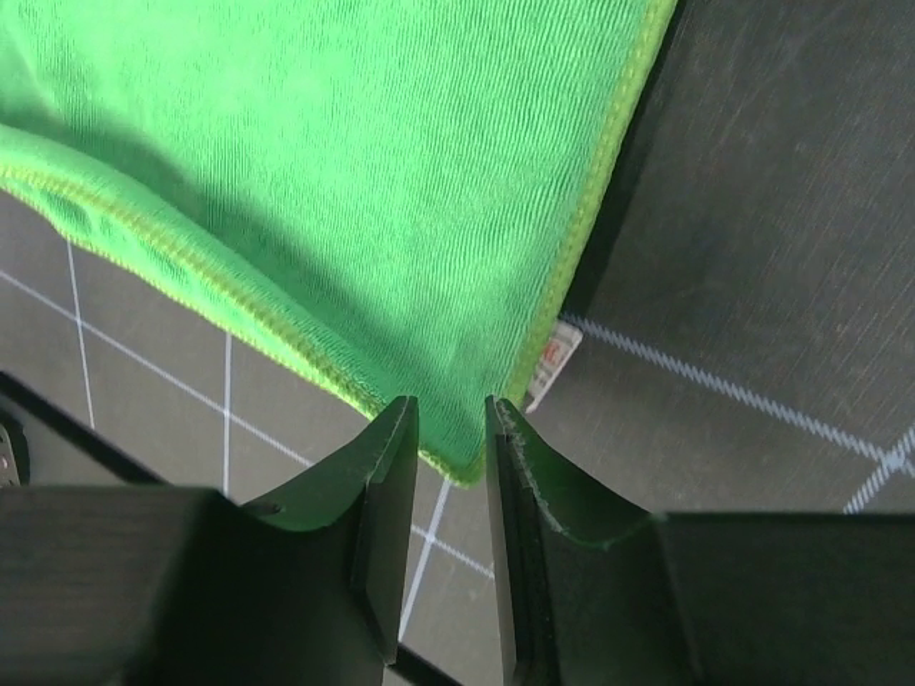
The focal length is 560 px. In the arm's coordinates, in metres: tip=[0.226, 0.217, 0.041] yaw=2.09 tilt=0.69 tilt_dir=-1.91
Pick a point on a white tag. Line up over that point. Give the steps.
White tag: at (566, 336)
Going straight down, the gripper lands at: (477, 386)
Gap right in the image ≈ 0.021 m
Gap up in the image ≈ 0.015 m
Image right, in the arm's axes = (cos(yaw), sin(yaw)) = (cos(2.09), sin(2.09)) = (-0.496, 0.868)
Image up, in the arm's axes = (-sin(yaw), cos(yaw)) = (-0.868, -0.496)
Move = gap right × image right + gap up × image up = 0.021 × (-0.496, 0.868) + 0.015 × (-0.868, -0.496) = (-0.023, 0.011) m
Goal = tip + move = (0.226, 0.217) + (-0.023, 0.011) = (0.203, 0.228) m
Distance to move = √((-0.023)² + 0.011²) = 0.025 m
Already lined up (within 0.02 m)? 0.025 ≥ 0.02, so no
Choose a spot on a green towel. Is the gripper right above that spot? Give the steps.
Green towel: at (363, 182)
Going straight down, the gripper lands at: (477, 386)
Gap right in the image ≈ -0.037 m
Gap up in the image ≈ 0.056 m
Image right, in the arm's axes = (cos(yaw), sin(yaw)) = (cos(2.09), sin(2.09)) = (-0.496, 0.868)
Image up, in the arm's axes = (-sin(yaw), cos(yaw)) = (-0.868, -0.496)
Move = gap right × image right + gap up × image up = -0.037 × (-0.496, 0.868) + 0.056 × (-0.868, -0.496) = (-0.030, -0.060) m
Goal = tip + move = (0.226, 0.217) + (-0.030, -0.060) = (0.196, 0.157) m
Distance to move = √((-0.030)² + (-0.060)²) = 0.067 m
Lined up (within 0.02 m)? 0.067 ≥ 0.02, so no
